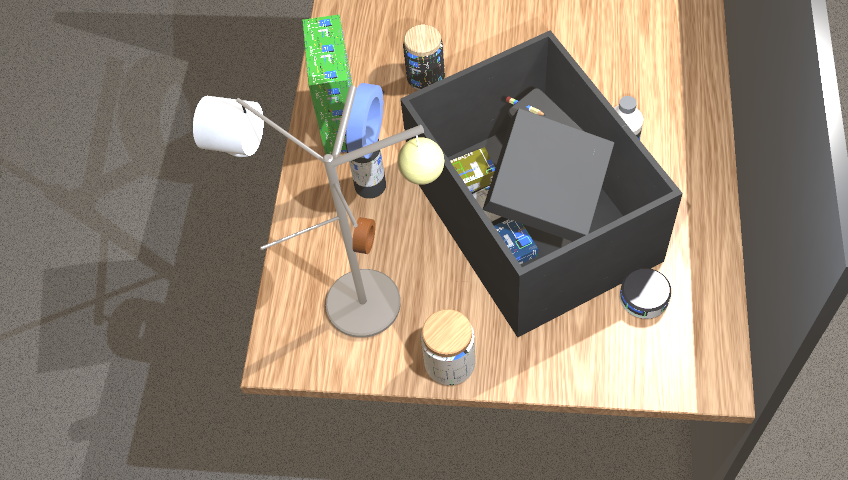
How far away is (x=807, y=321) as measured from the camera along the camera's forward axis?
55.54 inches

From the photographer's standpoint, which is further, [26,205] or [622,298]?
[26,205]

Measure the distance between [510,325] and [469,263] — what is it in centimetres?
14.5

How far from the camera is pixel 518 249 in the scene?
185.0 centimetres

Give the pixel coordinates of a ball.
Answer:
[420, 161]

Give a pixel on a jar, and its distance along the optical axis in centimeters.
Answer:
[423,56], 199.6 centimeters

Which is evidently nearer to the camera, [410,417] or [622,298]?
[622,298]

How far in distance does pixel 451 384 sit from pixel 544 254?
0.300 meters

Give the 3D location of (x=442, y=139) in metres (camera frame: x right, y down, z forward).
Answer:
(0.034, -0.186, 1.938)

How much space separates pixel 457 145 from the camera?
1978 mm

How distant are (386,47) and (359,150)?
2.450 ft

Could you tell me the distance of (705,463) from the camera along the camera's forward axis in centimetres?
213.0

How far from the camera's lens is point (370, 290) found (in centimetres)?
184.5

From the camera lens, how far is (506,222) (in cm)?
188.0

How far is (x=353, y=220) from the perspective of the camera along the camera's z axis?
56.20 inches

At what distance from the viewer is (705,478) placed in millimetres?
2122

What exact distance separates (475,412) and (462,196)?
82.1cm

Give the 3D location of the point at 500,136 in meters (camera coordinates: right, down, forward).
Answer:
(0.147, -0.199, 2.012)

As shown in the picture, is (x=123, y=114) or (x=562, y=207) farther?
(x=123, y=114)
